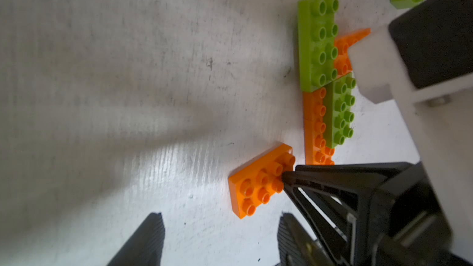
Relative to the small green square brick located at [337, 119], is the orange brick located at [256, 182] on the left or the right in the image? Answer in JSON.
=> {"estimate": "left"}
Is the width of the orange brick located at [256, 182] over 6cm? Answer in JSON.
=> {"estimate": false}
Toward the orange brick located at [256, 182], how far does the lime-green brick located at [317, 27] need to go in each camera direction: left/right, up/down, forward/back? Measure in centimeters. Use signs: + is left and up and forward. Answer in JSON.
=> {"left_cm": 4.1, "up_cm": -10.8, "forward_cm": 1.3}
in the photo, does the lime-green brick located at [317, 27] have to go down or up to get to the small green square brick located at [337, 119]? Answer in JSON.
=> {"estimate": "down"}
